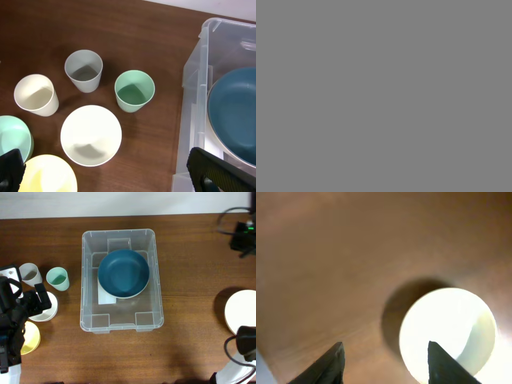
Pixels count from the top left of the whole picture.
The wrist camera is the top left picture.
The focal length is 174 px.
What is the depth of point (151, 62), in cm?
45.8
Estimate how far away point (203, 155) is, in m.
0.08
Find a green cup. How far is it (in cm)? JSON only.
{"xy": [134, 90], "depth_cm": 41.3}
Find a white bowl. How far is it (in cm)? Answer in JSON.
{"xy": [91, 135], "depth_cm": 38.5}
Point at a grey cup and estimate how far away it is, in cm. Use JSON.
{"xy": [83, 70], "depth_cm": 42.1}
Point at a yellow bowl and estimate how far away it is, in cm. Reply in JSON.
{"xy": [49, 173], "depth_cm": 35.4}
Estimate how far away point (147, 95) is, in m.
0.37
